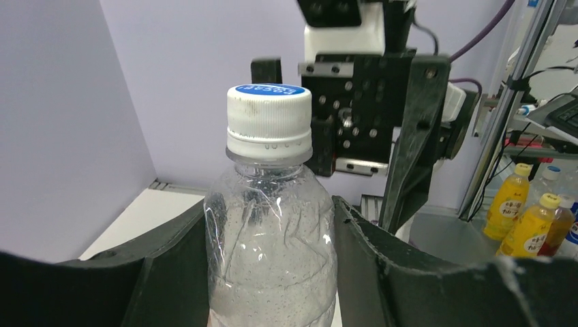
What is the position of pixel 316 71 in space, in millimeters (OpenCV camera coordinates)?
(22, -74, 226)

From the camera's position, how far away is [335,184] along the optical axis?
0.944 metres

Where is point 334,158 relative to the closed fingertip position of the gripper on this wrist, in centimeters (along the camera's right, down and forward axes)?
(4.5, -2.4, 9.9)

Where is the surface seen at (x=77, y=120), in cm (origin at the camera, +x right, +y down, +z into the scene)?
(-53.4, -11.9, 74.2)

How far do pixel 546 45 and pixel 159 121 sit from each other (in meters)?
1.010

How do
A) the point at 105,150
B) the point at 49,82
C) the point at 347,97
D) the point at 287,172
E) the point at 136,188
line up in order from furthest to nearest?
the point at 136,188, the point at 105,150, the point at 49,82, the point at 347,97, the point at 287,172

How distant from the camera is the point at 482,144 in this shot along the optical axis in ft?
2.453

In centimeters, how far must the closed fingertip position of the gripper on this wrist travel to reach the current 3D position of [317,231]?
4.1

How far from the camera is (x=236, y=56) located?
2.570 feet

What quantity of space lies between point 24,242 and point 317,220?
0.811m

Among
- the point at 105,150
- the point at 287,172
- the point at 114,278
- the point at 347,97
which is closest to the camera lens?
the point at 114,278

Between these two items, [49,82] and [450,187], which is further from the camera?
[450,187]

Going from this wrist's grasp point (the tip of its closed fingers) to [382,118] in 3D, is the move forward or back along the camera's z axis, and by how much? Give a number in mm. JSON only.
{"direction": "forward", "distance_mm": 68}

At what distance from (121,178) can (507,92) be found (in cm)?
106.5

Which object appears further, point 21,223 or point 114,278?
point 21,223

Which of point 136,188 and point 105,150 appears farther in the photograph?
point 136,188

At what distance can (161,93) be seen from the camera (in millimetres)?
896

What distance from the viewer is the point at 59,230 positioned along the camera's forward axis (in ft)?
2.381

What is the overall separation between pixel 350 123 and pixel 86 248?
877 mm

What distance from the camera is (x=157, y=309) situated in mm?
73

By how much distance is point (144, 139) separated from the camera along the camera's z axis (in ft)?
3.300

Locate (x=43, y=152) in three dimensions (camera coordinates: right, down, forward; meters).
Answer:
(-0.558, -0.033, 0.668)

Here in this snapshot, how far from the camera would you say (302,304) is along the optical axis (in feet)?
0.354

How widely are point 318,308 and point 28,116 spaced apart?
30.87 inches

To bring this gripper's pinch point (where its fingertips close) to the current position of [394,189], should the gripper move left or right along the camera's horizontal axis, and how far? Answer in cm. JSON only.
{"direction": "right", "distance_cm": 6.9}

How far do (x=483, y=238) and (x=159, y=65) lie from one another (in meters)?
1.026

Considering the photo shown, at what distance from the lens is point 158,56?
83.3cm
